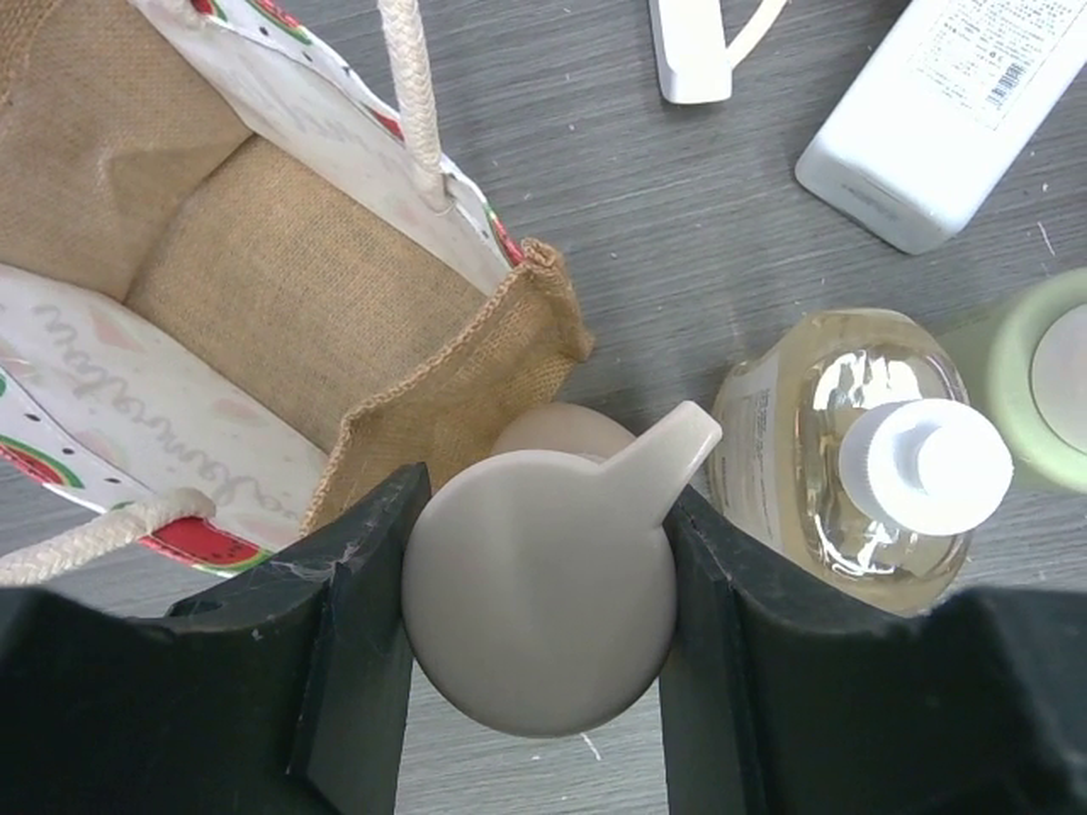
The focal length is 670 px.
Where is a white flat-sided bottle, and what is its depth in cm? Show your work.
Location: (943, 102)
Endpoints: (878, 46), (1021, 149)
Span in the image = sqrt((1021 - 878)**2 + (149 - 46)**2) = 176 px
Actual span ~ 7.4 cm
Distance from the camera = focal length * actual span / span in the image = 670 * 7.4 / 176 = 28.2 cm
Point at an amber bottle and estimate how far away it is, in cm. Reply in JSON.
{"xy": [850, 459], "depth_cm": 15.8}
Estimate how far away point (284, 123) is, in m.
0.284
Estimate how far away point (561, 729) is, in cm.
10.6
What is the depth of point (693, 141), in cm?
33.3
